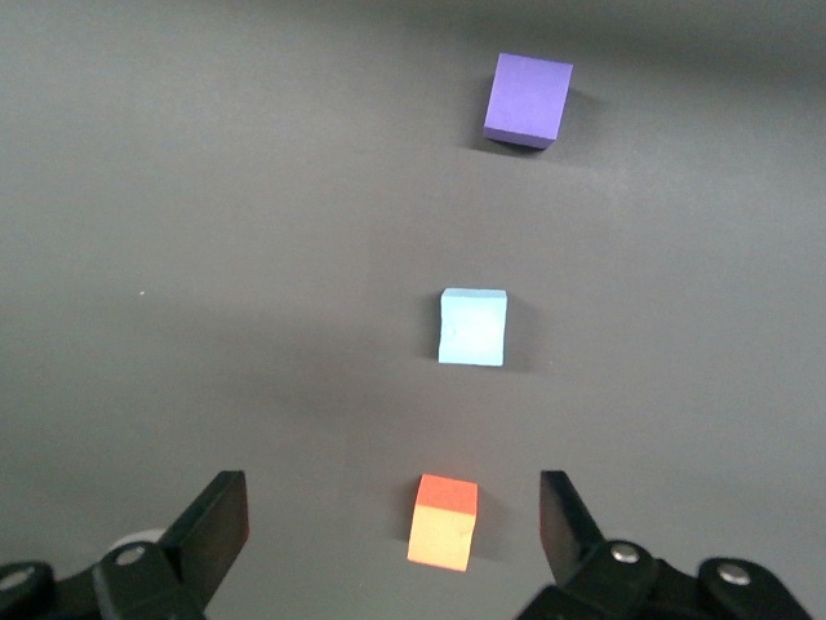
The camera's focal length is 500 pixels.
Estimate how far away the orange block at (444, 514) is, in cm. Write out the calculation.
True span ≈ 8.2 cm
Edge pixels: (436, 564), (451, 480)
Apparent span = √((451 - 436)² + (564 - 480)²) = 85 px
Depth = focal length · true span / apparent span = 500 · 8.2 / 85 = 48.2 cm
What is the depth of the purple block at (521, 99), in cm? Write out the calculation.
True span ≈ 6.0 cm
Edge pixels: (491, 93), (563, 108)
Apparent span = √((563 - 491)² + (108 - 93)²) = 74 px
Depth = focal length · true span / apparent span = 500 · 6.0 / 74 = 40.5 cm
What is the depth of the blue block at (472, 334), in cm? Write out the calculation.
True span ≈ 7.1 cm
Edge pixels: (471, 363), (474, 290)
Apparent span = √((474 - 471)² + (363 - 290)²) = 73 px
Depth = focal length · true span / apparent span = 500 · 7.1 / 73 = 48.6 cm
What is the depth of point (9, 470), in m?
0.61
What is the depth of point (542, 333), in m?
0.50
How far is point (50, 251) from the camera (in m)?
0.55
